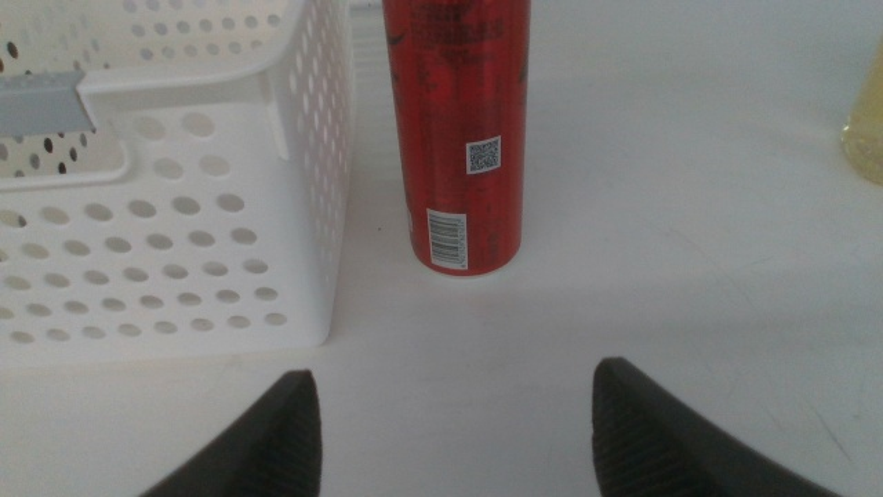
Question: Quick one: is the dustbin at (311, 164) leftward of the tool tip?
1) Yes
2) No
Answer: 1)

Question: Forward gap along the gripper's axis between gripper tips and the dustbin at (311, 164)?
1) 138 mm
2) 529 mm
3) 70 mm
4) 270 mm
Answer: 1)

Question: In the gripper's camera frame: up or down to point at the dustbin at (311, 164)?
1) down
2) up
Answer: 2)

